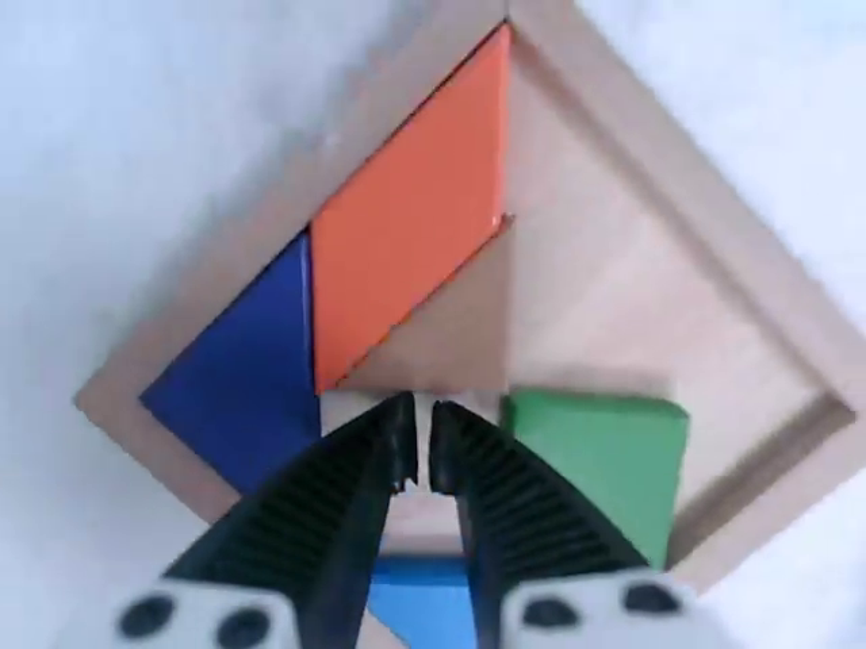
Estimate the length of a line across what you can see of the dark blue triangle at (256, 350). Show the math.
Actual size ≈ 2.8 cm
Edge pixels: (220, 315), (320, 413)
Size in pixels = √((320 - 220)² + (413 - 315)²) = 140 px
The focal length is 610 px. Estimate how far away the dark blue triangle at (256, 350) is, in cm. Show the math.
Depth = focal length × actual size / size in pixels = 610 × 2.8 / 140 = 12.2 cm
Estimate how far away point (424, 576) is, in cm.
13.2
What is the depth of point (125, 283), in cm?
11.9
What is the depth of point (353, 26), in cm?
10.9
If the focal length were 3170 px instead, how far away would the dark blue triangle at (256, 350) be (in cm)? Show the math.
Depth = focal length × actual size / size in pixels = 3170 × 2.8 / 140 = 63.4 cm
